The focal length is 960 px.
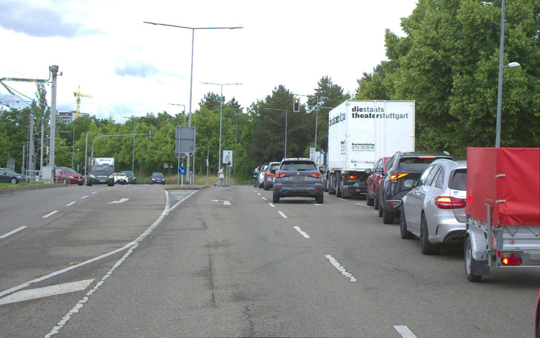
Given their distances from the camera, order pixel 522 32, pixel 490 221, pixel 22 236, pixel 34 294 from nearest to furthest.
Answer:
pixel 34 294 < pixel 490 221 < pixel 22 236 < pixel 522 32

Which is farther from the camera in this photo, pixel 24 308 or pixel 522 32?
pixel 522 32

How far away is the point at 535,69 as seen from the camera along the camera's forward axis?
42.3 meters

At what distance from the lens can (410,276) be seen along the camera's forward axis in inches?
479

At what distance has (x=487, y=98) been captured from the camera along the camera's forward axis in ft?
140

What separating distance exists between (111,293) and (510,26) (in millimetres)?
36270

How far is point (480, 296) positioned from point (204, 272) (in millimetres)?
3549

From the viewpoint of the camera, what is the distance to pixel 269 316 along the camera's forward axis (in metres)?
9.15

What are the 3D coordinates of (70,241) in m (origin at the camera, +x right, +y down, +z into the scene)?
(-3.29, 1.26, 16.06)

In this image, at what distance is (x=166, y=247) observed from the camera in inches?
605

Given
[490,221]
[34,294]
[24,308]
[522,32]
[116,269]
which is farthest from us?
[522,32]

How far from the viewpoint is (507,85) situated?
1658 inches

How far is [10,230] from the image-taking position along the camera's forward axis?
18396 mm

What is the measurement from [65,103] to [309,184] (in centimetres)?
3752

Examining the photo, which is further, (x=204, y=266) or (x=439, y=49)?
(x=439, y=49)

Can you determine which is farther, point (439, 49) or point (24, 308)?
point (439, 49)

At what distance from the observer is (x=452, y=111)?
45.6 metres

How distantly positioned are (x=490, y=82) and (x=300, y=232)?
2624cm

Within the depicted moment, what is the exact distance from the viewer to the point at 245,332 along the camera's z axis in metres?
8.28

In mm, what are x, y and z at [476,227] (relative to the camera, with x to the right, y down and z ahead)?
(2789, 824, 12896)

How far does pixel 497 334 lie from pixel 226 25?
61975 mm

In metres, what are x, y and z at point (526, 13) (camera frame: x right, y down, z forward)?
(11.60, -6.80, 43.29)

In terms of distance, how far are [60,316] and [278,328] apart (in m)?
2.09
